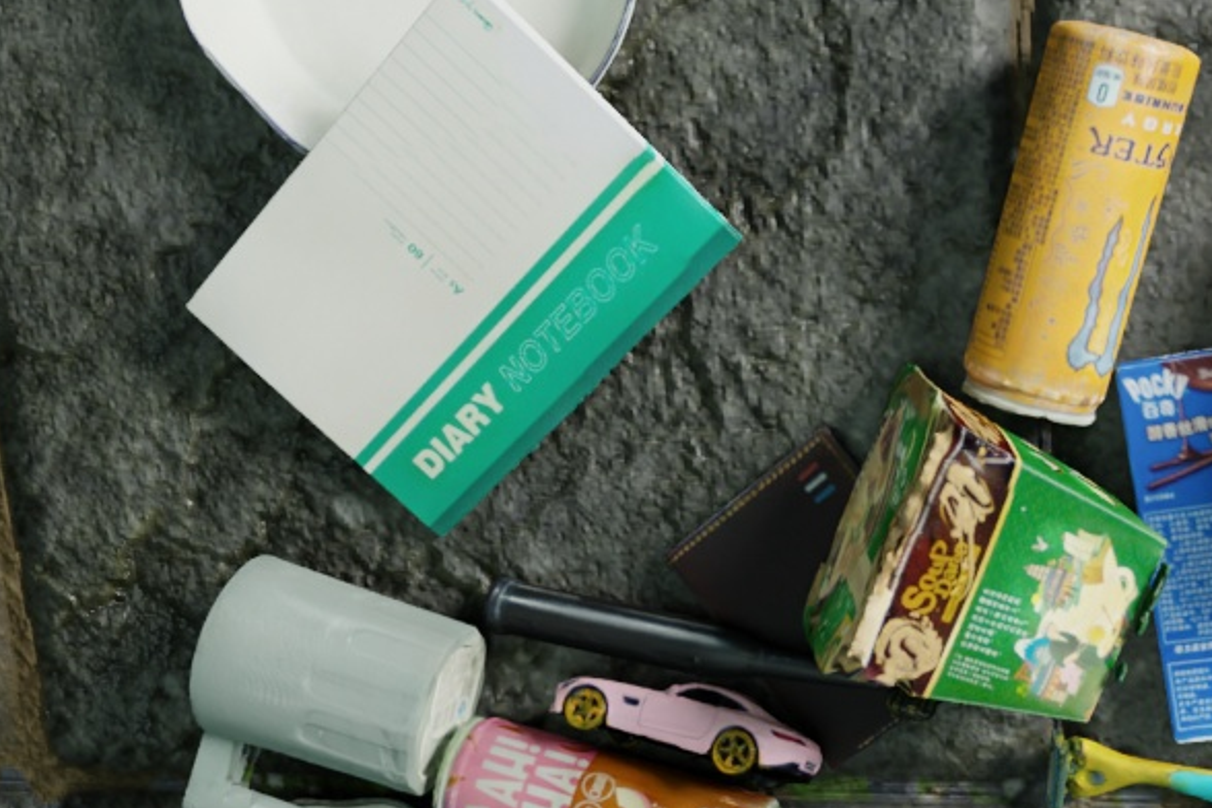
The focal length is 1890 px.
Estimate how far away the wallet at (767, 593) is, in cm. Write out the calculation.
Edge pixels: (739, 493), (903, 718)
Physical size ≈ 12.0 cm
Size in the image = sqrt((903 - 739)^2 + (718 - 493)^2) = 278 px
Depth = focal length * physical size / size in the image = 1890 * 12.0 / 278 = 81.6 cm
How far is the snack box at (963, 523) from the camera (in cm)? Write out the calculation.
Edge pixels: (845, 507), (1136, 632)
Physical size ≈ 12.5 cm
Size in the image = sqrt((1136 - 845)^2 + (632 - 507)^2) = 317 px
Depth = focal length * physical size / size in the image = 1890 * 12.5 / 317 = 74.5 cm
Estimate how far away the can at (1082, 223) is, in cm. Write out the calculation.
Edge pixels: (1130, 30), (1024, 416)
Physical size ≈ 15.5 cm
Size in the image = sqrt((1130 - 1024)^2 + (416 - 30)^2) = 400 px
Depth = focal length * physical size / size in the image = 1890 * 15.5 / 400 = 73.2 cm
